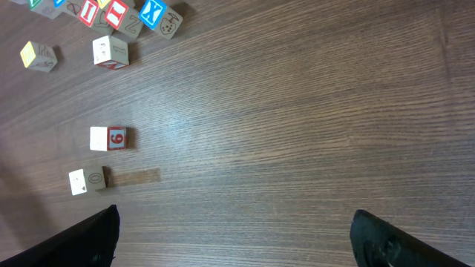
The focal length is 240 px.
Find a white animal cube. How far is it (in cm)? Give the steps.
Pixel: (109, 47)
Endpoints: (109, 35), (111, 69)
Apparent size = √((111 − 109)² + (69 − 35)²) = 34 px
True size ≈ 4.1 cm
Distance = focal length × true size ÷ apparent size = 240 × 4.1 ÷ 34 = 28.9 cm
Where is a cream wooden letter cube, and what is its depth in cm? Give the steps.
Pixel: (38, 56)
Endpoints: (35, 69), (42, 44)
Apparent size = √((42 − 35)² + (69 − 44)²) = 26 px
True size ≈ 3.8 cm
Distance = focal length × true size ÷ apparent size = 240 × 3.8 ÷ 26 = 35.1 cm
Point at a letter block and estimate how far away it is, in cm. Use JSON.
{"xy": [91, 14], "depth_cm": 29.5}
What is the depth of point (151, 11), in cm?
25.9
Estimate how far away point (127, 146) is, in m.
0.313
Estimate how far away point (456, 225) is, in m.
0.183
